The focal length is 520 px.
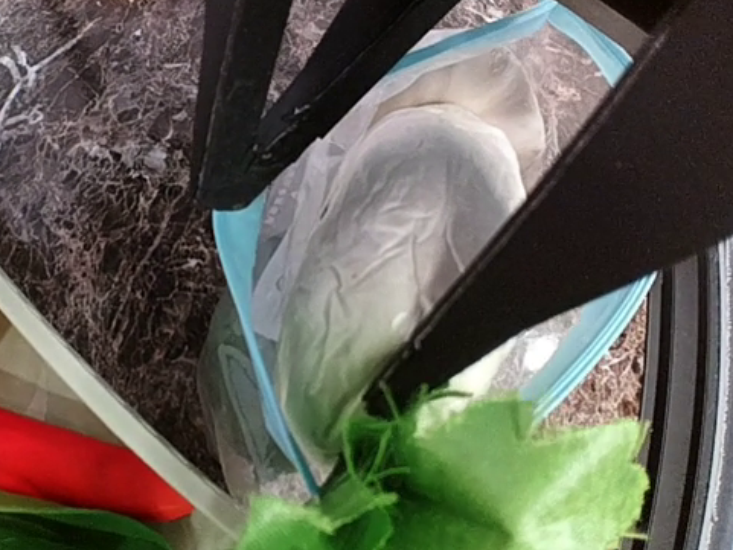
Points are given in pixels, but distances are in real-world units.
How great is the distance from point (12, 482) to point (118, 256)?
9.8 cm

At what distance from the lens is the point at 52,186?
7.72 inches

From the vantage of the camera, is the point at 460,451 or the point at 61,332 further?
the point at 61,332

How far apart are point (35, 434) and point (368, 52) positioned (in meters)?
0.158

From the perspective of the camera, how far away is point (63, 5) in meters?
0.224

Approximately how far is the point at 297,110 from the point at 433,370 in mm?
59

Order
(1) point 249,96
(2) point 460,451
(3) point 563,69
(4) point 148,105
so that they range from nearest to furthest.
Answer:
1. (2) point 460,451
2. (1) point 249,96
3. (4) point 148,105
4. (3) point 563,69

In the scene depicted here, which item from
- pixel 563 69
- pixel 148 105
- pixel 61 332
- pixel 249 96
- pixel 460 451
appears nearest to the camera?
pixel 460 451

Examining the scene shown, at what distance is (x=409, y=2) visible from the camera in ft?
0.319

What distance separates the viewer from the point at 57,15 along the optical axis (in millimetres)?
221

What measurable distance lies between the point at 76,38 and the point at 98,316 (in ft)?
0.484

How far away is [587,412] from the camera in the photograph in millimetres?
217

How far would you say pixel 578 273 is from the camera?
0.162 ft

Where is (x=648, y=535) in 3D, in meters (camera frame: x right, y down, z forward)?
(0.138, 0.123, 0.206)

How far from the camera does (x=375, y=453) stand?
7.1cm

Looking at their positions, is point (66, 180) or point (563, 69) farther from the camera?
point (563, 69)

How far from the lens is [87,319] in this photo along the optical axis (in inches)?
7.27

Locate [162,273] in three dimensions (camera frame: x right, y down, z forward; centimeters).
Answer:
(-8.1, -0.1, 19.6)

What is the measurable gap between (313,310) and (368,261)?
0.044 ft

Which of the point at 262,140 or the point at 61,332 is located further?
the point at 61,332

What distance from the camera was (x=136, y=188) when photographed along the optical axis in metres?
0.204

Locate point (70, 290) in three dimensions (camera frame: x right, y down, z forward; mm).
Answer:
(-118, 6, 186)
